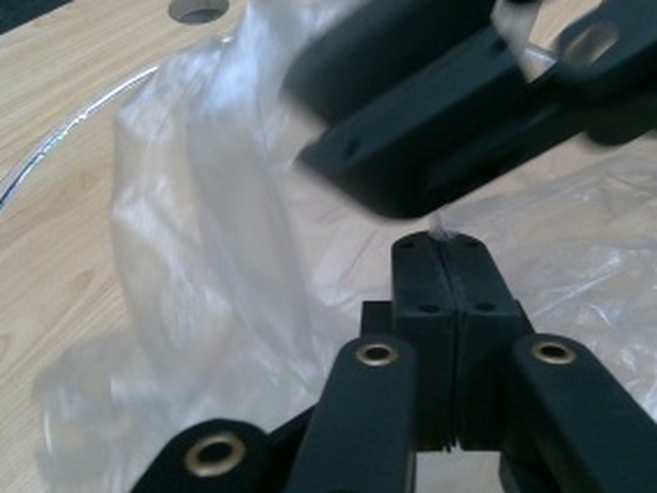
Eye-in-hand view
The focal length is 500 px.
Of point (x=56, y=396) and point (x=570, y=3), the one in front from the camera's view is point (x=56, y=396).
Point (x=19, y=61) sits forty centimetres from the camera.
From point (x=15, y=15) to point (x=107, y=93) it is one hundred fifty-four centimetres.
